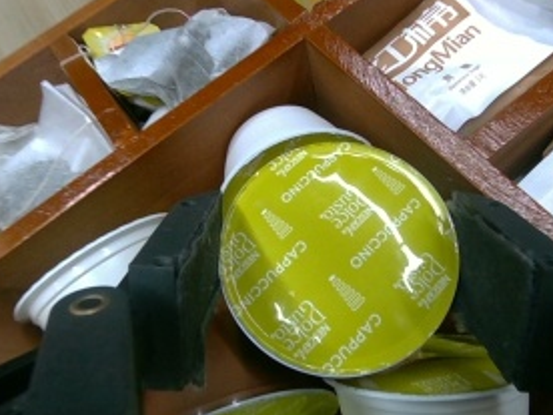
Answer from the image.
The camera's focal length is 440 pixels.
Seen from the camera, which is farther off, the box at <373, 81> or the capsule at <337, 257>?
The box.
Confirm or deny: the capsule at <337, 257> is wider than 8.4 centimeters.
No.
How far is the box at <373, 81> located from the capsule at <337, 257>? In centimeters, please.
5.7 centimeters.
